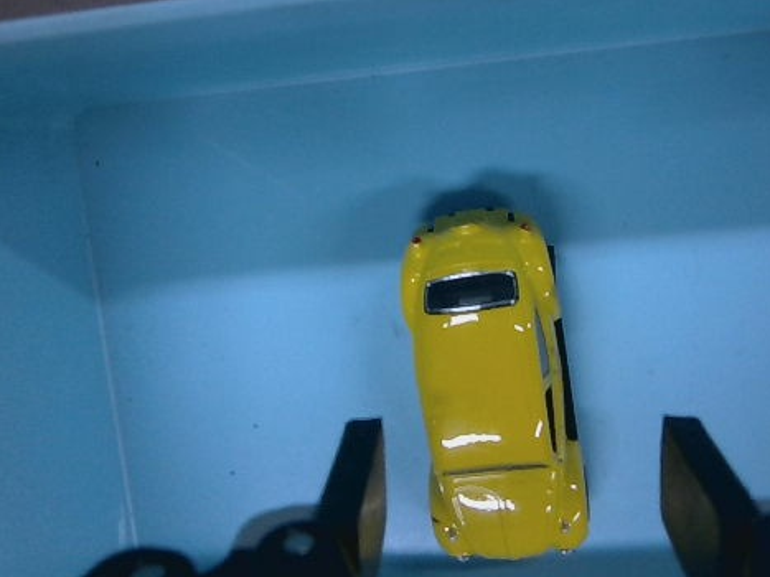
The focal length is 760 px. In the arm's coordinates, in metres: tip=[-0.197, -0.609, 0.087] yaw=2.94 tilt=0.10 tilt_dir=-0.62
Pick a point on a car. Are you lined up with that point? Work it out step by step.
Car: pixel (482, 307)
Going straight down, the gripper lands at: (527, 386)
Gap right in the picture: about -0.012 m
Gap up in the picture: about 0.021 m
Picture right, in the arm's axes = (cos(yaw), sin(yaw)) = (cos(2.94), sin(2.94)) = (-0.980, 0.200)
Picture up, in the arm's axes = (-sin(yaw), cos(yaw)) = (-0.200, -0.980)
Move = gap right * picture right + gap up * picture up = -0.012 * (-0.980, 0.200) + 0.021 * (-0.200, -0.980) = (0.008, -0.023) m
New position = tip + move = (-0.197, -0.609) + (0.008, -0.023) = (-0.189, -0.632) m
Length of the move = sqrt(0.008^2 + (-0.023)^2) = 0.024 m
Lined up (within 0.02 m)? 0.024 >= 0.02, so no
